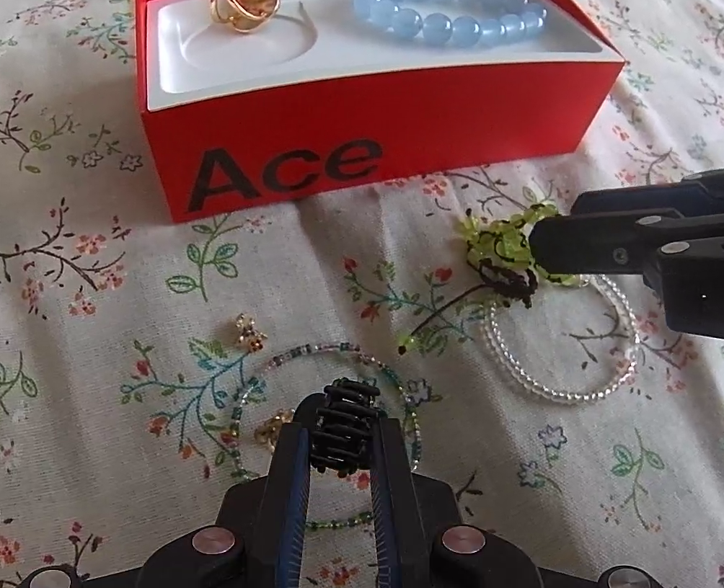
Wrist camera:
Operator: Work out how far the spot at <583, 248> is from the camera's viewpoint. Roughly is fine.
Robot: approximately 149 mm
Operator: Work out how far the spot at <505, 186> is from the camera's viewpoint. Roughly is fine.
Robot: approximately 211 mm
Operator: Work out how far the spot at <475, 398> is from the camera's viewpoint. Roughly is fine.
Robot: approximately 168 mm
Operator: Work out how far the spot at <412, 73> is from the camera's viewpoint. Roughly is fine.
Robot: approximately 155 mm
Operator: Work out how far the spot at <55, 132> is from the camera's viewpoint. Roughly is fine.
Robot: approximately 199 mm
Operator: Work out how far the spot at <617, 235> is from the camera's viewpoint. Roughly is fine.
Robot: approximately 136 mm
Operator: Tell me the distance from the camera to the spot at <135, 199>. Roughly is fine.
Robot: approximately 190 mm
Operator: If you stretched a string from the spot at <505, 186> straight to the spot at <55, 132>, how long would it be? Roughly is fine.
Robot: approximately 196 mm
